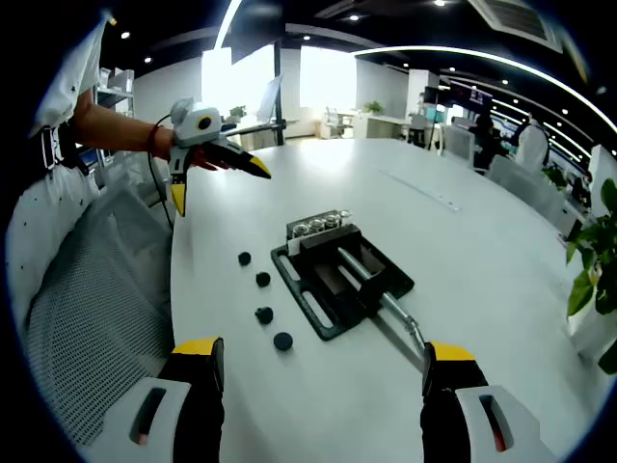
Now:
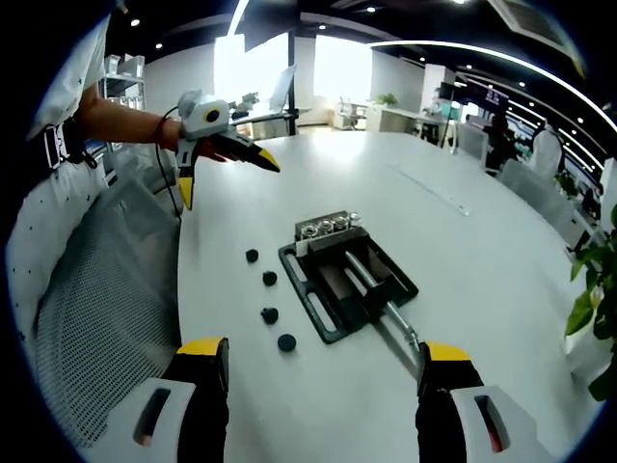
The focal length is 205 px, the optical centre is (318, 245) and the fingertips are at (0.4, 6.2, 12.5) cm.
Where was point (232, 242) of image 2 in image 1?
[225, 246]
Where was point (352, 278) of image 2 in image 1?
[346, 275]
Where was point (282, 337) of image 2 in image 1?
[278, 336]
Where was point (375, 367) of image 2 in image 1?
[376, 362]
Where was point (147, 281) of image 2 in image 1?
[141, 291]
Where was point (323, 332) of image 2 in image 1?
[320, 328]
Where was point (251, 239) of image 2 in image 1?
[243, 242]
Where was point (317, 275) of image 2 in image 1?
[311, 273]
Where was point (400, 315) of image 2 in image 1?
[398, 305]
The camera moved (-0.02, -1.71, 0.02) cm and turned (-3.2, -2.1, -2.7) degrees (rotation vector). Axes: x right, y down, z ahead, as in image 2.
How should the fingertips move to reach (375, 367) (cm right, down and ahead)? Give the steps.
Same point in image 1: (376, 362)
Lens distortion: too large to triangulate
Depth: about 17.7 cm
Right of the camera: about 5.8 cm
Down from the camera: about 12.5 cm
Offset = (right, down, depth) - fingertips = (5.8, 12.5, 17.7) - (0.4, 6.2, 12.5) = (5.4, 6.3, 5.2) cm
Between the fingers? no
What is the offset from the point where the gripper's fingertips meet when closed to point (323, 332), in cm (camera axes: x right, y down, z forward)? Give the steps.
Same point in image 1: (320, 328)
Lens distortion: small
With the camera's turn undone = (320, 328) rotated by (3.2, 2.1, 2.7) degrees = (324, 315)
Parallax in y = 315 - 332 = -17 px
Pixels from centre = 315 - 245 = 70 px
Depth = (focal length * move down - pixels from centre * move ahead) / parallax = (205 * (-1.71) - 70 * 0.02) / (-17) = (-350.55 - 1.4) / (-17) = -351.95 / (-17) = 20.7 cm
Right of the camera: about 0.5 cm
Down from the camera: about 9.3 cm
Offset = (right, down, depth) - fingertips = (0.5, 9.3, 20.7) - (0.4, 6.2, 12.5) = (0.1, 3.1, 8.2) cm
Between the fingers? no
